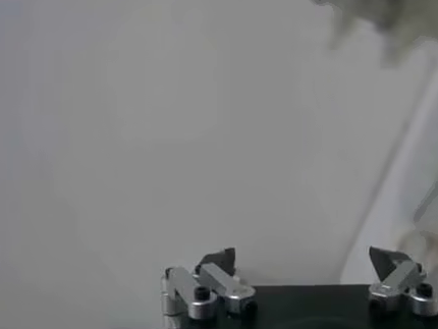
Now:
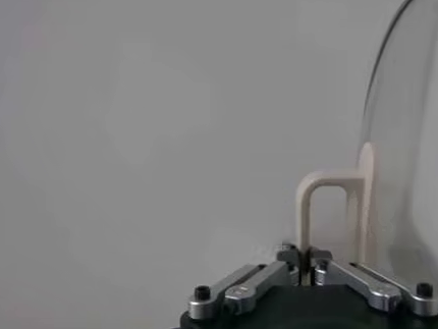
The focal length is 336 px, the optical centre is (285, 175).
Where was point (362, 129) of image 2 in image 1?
[326, 196]
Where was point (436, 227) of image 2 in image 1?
hidden
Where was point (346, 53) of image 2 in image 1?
[333, 134]
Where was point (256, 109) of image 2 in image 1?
[248, 151]
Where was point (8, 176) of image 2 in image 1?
[17, 130]
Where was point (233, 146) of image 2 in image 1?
[219, 173]
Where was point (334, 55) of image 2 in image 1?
[323, 132]
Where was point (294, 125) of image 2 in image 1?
[274, 174]
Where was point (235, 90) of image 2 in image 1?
[237, 130]
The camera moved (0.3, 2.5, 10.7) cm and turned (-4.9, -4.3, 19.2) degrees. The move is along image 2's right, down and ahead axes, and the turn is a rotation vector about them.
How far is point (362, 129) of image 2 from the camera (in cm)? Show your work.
In image 1: (326, 196)
Lens distortion: small
Corrected for the turn = (326, 196) rotated by (4.9, 4.3, -19.2) degrees = (351, 149)
Parallax in y = 149 − 129 = 20 px
Pixels from centre = 149 − 175 = -26 px
Depth = (focal length × move down − pixels from centre × move ahead) / parallax = (336 × 2.5 − (-26) × 10.7) / 20 = (840 − (-278.2)) / 20 = 1118.2 / 20 = 55.9 cm
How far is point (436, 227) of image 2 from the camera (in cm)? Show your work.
In image 1: hidden, so can't triangulate
Depth by eye ≈ 45.1 cm
